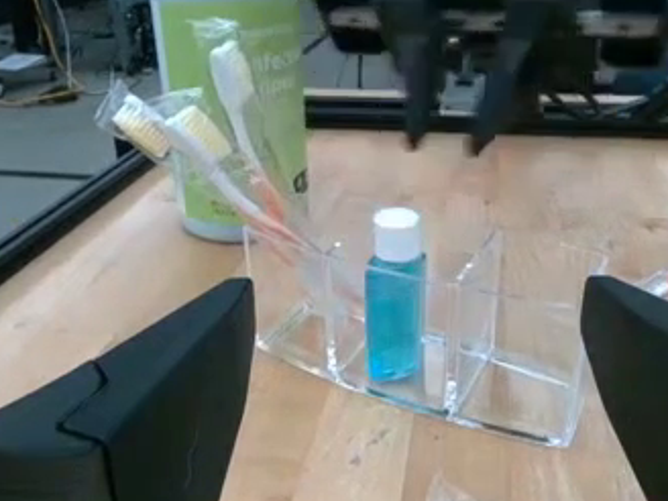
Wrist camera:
Hooking the holder at pixel (x=504, y=367) and towing it rightward across the picture would take it which way, away from the centre or toward the centre?
[A] away from the centre [B] toward the centre
A
Hit the holder at pixel (x=504, y=367) sideways toward the farthest side edge of the frame. Which way is that, left or right?
[A] right [B] left
B
